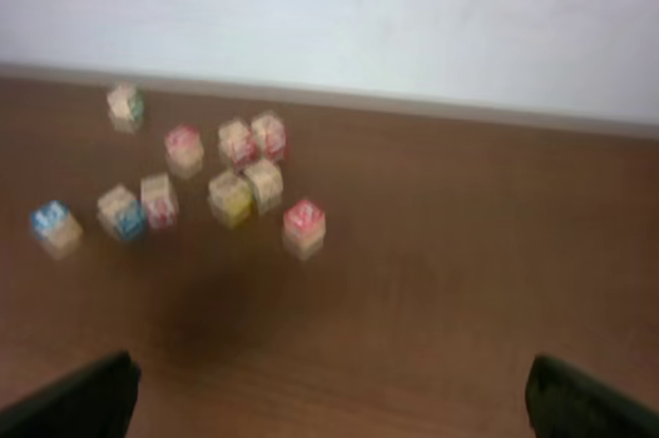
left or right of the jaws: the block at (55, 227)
Left

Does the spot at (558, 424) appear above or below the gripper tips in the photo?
Below

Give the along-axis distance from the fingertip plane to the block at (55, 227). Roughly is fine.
~0.29 m

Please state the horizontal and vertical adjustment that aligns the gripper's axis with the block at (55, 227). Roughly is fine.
0.28 m left and 0.10 m down

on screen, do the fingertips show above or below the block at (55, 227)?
Below

